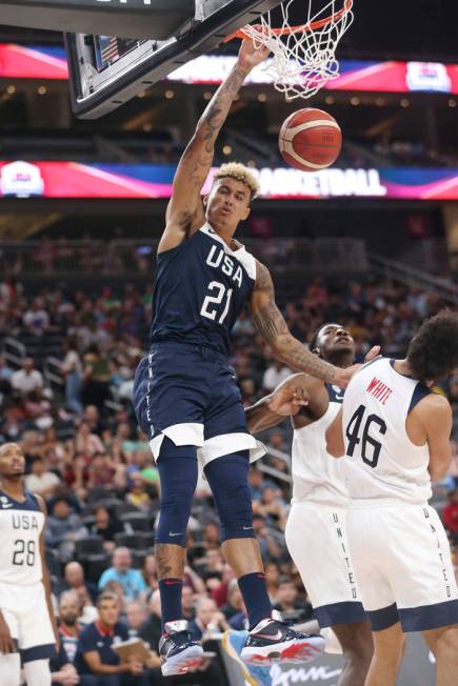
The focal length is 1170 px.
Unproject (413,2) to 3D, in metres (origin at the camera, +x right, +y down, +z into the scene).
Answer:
(4.30, -7.94, 27.36)

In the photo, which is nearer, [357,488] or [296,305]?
[357,488]

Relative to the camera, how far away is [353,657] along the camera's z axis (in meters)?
7.05

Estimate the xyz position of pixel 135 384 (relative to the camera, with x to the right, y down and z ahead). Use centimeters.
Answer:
(-51, 22, 633)

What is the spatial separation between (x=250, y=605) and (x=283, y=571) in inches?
306

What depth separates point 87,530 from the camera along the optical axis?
14.0 meters

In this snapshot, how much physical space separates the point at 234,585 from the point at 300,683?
227 cm

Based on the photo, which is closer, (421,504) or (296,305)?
(421,504)

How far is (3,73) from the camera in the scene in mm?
25016

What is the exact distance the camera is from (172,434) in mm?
5895

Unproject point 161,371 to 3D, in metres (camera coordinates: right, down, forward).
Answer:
(-0.35, 0.15, 6.06)

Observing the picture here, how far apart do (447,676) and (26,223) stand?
91.4ft

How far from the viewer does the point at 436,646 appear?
5.94 meters

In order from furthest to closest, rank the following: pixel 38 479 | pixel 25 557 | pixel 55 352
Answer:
pixel 55 352
pixel 38 479
pixel 25 557

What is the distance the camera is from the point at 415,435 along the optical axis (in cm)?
599

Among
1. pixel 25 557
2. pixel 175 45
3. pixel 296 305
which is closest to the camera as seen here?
pixel 175 45

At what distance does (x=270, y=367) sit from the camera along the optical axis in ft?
70.8

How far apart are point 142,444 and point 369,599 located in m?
11.1

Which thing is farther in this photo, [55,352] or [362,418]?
[55,352]

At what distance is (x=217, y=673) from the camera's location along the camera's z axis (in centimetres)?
1058

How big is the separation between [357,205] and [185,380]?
2623cm

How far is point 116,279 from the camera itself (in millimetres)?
27062

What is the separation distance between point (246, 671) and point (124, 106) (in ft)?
95.8
